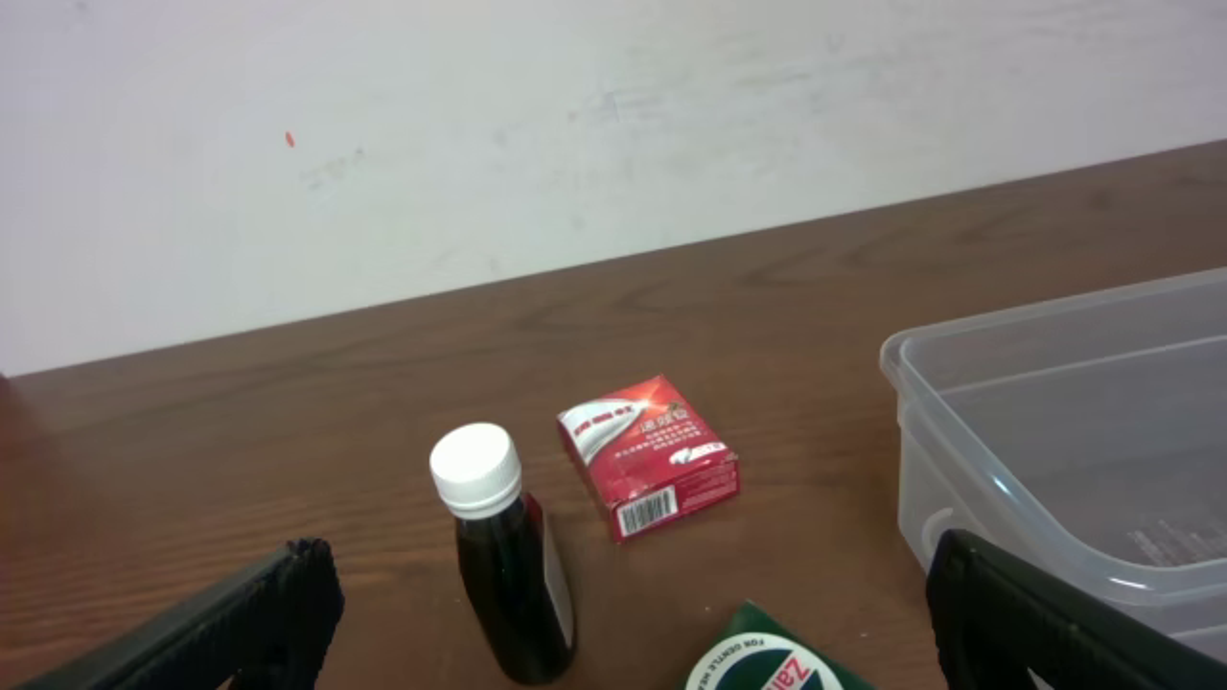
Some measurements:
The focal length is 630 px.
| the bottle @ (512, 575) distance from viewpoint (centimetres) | 23 |
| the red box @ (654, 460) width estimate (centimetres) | 7 |
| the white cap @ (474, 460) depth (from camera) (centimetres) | 22 |
